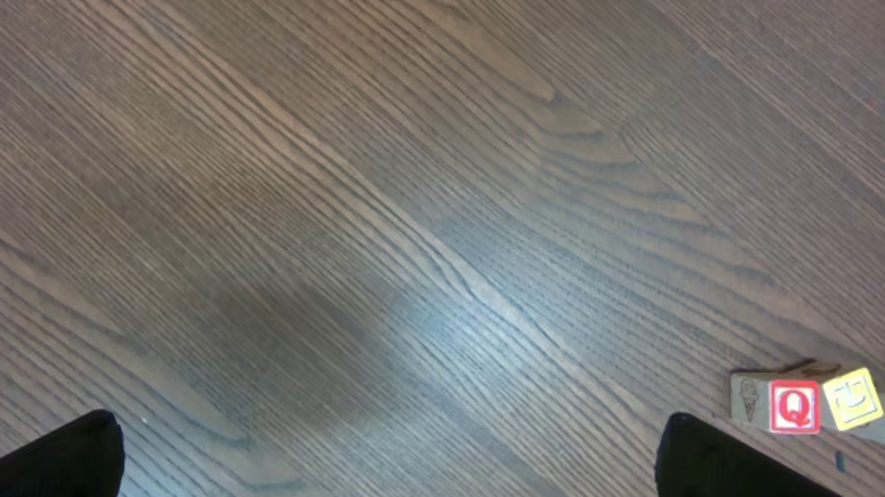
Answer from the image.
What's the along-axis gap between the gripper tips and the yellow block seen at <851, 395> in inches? 6.3
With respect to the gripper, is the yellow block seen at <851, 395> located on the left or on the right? right
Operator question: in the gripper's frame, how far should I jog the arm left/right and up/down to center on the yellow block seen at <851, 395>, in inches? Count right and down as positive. 10.7, 5.0
